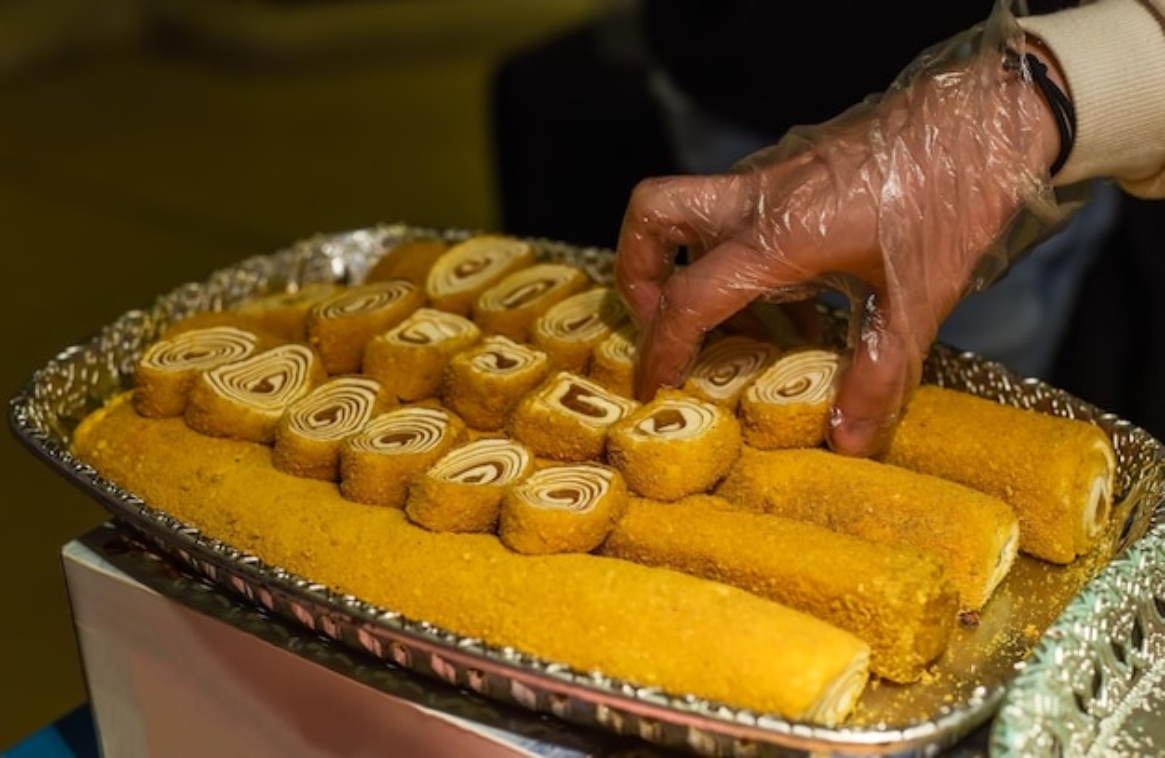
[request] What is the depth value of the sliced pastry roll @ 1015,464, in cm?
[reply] 78.7 cm
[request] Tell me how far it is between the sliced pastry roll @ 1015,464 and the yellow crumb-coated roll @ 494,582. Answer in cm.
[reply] 19.0 cm
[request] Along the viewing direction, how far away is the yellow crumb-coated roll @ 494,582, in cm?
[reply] 72.4 cm
